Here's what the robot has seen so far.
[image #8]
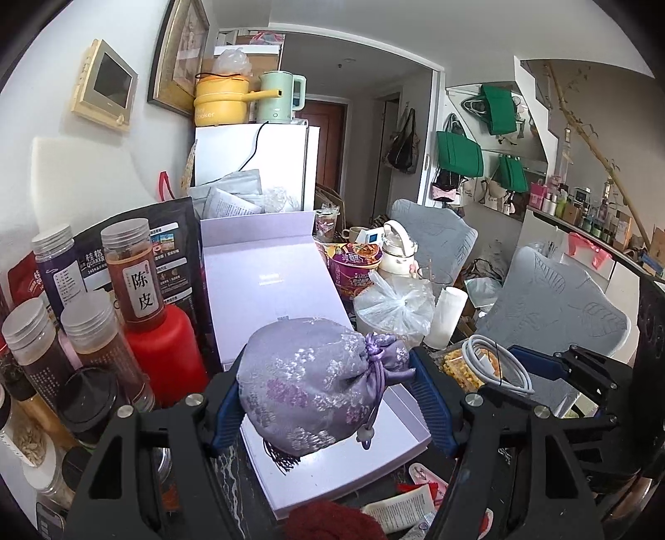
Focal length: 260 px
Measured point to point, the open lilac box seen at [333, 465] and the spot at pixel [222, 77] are 113.7 centimeters apart.
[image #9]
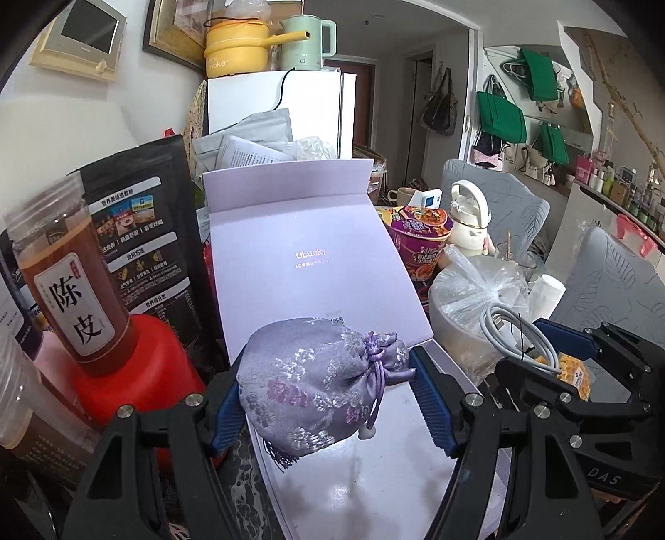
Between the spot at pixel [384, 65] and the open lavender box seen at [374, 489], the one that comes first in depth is the open lavender box seen at [374, 489].
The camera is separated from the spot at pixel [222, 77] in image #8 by 65.3 centimeters.
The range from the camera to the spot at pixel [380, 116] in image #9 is 295.2 centimeters.
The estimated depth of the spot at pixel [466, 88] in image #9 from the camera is 126.4 centimeters.
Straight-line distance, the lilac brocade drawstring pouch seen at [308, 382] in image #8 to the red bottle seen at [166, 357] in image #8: 24.1 centimeters.
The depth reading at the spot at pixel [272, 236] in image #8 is 48.7 centimeters.
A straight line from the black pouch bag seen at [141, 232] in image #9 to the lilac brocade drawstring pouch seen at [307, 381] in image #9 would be 20.3 centimeters long.
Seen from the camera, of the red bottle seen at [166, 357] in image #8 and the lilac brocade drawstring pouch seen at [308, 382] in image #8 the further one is the red bottle.
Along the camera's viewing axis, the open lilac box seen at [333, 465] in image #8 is 26.5 centimeters out.
